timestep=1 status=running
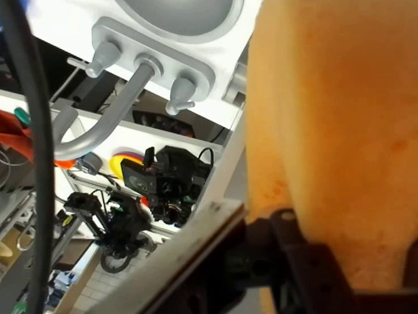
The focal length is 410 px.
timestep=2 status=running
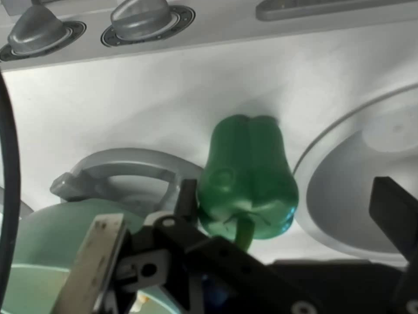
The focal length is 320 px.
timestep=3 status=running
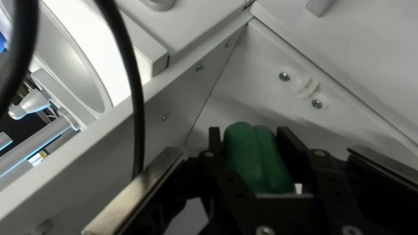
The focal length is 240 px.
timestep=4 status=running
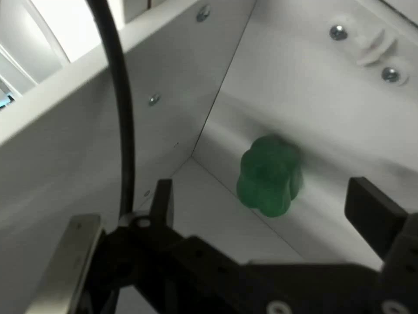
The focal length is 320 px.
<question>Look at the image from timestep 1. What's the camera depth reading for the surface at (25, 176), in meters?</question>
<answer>2.10 metres from the camera.</answer>
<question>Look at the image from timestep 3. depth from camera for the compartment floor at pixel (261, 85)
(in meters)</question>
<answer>Looks like 0.21 metres.</answer>
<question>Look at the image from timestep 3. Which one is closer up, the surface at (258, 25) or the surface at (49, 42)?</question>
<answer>I'd say the surface at (258, 25).</answer>
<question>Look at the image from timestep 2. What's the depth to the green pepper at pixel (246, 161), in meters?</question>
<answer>Roughly 0.14 metres.</answer>
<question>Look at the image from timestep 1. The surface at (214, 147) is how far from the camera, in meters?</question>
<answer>The depth is 1.08 metres.</answer>
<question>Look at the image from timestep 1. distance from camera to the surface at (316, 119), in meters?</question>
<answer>I'd say 0.10 metres.</answer>
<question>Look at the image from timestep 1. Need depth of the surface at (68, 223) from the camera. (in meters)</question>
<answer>1.48 metres from the camera.</answer>
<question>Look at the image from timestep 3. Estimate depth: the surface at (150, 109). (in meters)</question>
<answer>Depth: 0.14 metres.</answer>
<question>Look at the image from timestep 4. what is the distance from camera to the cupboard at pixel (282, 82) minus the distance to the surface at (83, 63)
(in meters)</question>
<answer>The cupboard at pixel (282, 82) sits 0.10 metres further back.</answer>
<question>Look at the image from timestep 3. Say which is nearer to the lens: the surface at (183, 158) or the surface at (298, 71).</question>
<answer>The surface at (183, 158) is closer.</answer>
